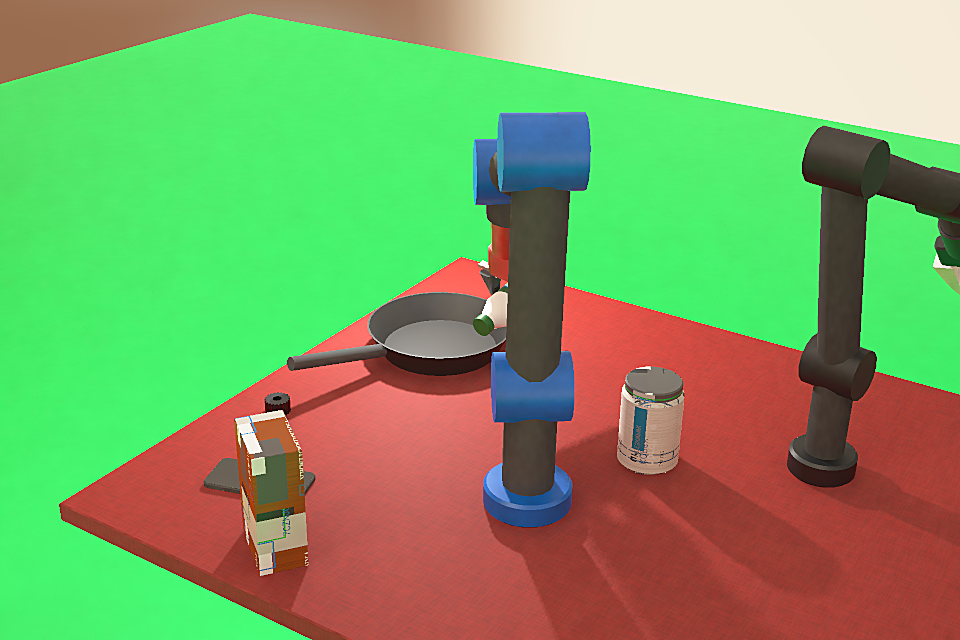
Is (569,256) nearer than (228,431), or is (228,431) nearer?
(228,431)

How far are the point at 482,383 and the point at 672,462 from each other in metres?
0.362

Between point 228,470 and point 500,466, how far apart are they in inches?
14.88

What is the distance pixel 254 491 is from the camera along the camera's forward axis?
1503mm

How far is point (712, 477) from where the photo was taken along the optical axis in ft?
5.805

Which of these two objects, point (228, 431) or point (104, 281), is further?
point (104, 281)

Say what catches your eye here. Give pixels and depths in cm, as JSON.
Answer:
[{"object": "jar", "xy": [650, 420], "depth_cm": 172.6}, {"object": "pan", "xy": [421, 336], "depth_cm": 212.6}]

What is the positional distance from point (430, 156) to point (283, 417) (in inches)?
159.51

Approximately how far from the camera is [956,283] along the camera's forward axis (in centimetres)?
207.8

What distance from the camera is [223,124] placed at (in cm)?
588.1

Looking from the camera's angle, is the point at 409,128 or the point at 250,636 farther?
the point at 409,128

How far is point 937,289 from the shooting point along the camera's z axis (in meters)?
4.391

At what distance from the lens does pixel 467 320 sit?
2.172 meters

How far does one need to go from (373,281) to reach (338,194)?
0.846 m

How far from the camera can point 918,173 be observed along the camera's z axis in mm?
1663

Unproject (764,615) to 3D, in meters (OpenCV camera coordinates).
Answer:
(0.340, 0.353, 1.509)

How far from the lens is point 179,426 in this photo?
3514 millimetres

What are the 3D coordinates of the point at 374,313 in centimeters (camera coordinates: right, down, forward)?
(-17.6, -1.1, 211.1)
